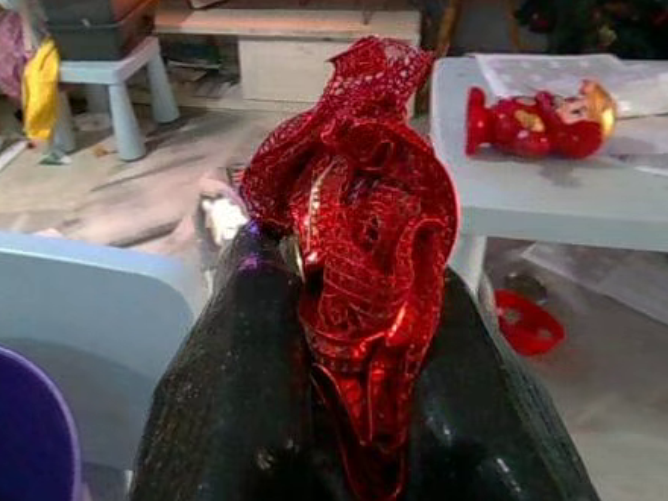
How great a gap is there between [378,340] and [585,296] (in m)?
1.352

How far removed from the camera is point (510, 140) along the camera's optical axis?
0.848m

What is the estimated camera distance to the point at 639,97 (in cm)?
99.4

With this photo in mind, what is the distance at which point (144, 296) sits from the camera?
421 millimetres

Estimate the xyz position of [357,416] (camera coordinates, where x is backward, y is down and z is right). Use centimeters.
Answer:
(-6.3, 1.6, 0.2)

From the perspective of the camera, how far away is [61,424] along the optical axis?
1.274 ft

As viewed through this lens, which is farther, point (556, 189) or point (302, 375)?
point (556, 189)

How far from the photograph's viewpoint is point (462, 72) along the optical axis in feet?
3.683

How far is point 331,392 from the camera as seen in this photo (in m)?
0.065

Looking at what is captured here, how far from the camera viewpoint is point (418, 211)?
2.69 inches

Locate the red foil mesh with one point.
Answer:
[360, 240]

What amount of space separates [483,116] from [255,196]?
2.701 ft

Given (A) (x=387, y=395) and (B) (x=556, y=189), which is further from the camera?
(B) (x=556, y=189)

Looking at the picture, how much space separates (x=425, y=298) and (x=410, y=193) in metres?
0.013

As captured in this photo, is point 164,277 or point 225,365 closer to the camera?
point 225,365

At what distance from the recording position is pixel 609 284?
52.74 inches

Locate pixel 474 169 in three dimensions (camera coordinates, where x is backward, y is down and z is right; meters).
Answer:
(-0.858, -0.113, 0.191)

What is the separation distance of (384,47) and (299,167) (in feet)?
0.092
